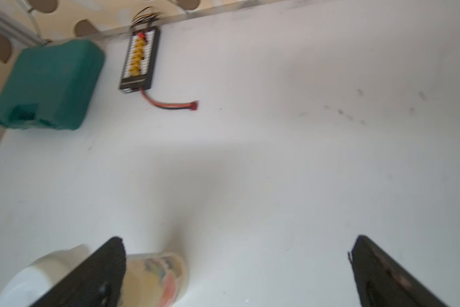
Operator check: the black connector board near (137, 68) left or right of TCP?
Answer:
Left
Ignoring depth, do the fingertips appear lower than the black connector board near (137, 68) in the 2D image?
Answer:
Yes
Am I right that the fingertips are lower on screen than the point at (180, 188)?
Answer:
Yes
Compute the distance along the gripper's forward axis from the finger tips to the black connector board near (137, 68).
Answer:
~40.2 centimetres
